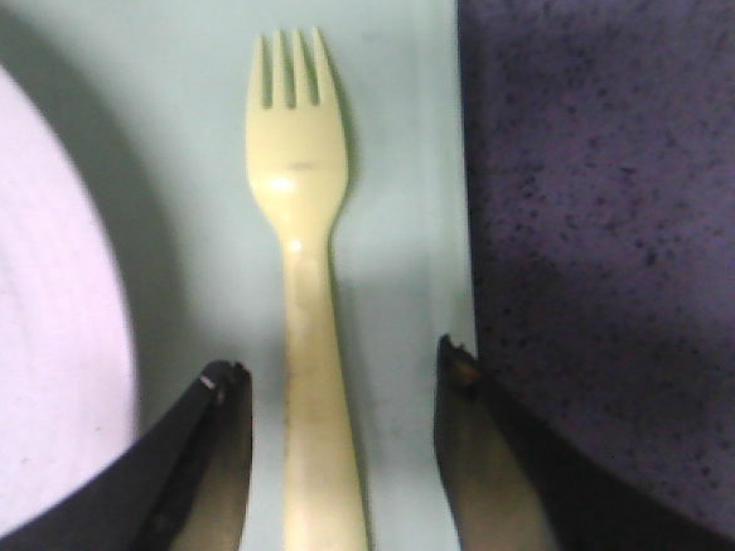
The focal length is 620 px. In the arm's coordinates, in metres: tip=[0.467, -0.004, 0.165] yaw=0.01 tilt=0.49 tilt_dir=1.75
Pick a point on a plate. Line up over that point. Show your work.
Plate: at (33, 362)
Going straight down, the gripper lands at: (358, 377)
Offset right in the image: about -0.084 m
Offset up in the image: about 0.007 m
Image right, in the arm's axes = (cos(yaw), sin(yaw)) = (cos(0.01), sin(0.01)) = (1.000, 0.010)
Image up, in the arm's axes = (-sin(yaw), cos(yaw)) = (-0.010, 1.000)
Move = offset right * image right + offset up * image up = -0.084 * (1.000, 0.010) + 0.007 * (-0.010, 1.000) = (-0.084, 0.006) m
New position = tip + move = (0.467, -0.004) + (-0.084, 0.006) = (0.383, 0.002) m
Length of the move = sqrt((-0.084)^2 + 0.006^2) = 0.084 m
Lined up before the move (within 0.02 m)? 0.084 >= 0.02, so no
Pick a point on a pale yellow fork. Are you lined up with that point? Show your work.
Pale yellow fork: at (296, 140)
Going straight down, the gripper lands at: (358, 377)
Offset right in the image: about -0.013 m
Offset up in the image: about 0.062 m
Image right, in the arm's axes = (cos(yaw), sin(yaw)) = (cos(0.01), sin(0.01)) = (1.000, 0.010)
Image up, in the arm's axes = (-sin(yaw), cos(yaw)) = (-0.010, 1.000)
Move = offset right * image right + offset up * image up = -0.013 * (1.000, 0.010) + 0.062 * (-0.010, 1.000) = (-0.014, 0.062) m
New position = tip + move = (0.467, -0.004) + (-0.014, 0.062) = (0.453, 0.058) m
Length of the move = sqrt((-0.014)^2 + 0.062^2) = 0.064 m
Lined up (within 0.02 m)? 0.064 >= 0.02, so no
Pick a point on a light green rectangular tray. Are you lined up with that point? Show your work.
Light green rectangular tray: at (159, 22)
Going straight down, the gripper lands at: (358, 377)
Offset right in the image: about -0.051 m
Offset up in the image: about 0.098 m
Image right, in the arm's axes = (cos(yaw), sin(yaw)) = (cos(0.01), sin(0.01)) = (1.000, 0.010)
Image up, in the arm's axes = (-sin(yaw), cos(yaw)) = (-0.010, 1.000)
Move = offset right * image right + offset up * image up = -0.051 * (1.000, 0.010) + 0.098 * (-0.010, 1.000) = (-0.052, 0.097) m
New position = tip + move = (0.467, -0.004) + (-0.052, 0.097) = (0.415, 0.093) m
Length of the move = sqrt((-0.052)^2 + 0.097^2) = 0.110 m
Lined up (within 0.02 m)? 0.110 >= 0.02, so no
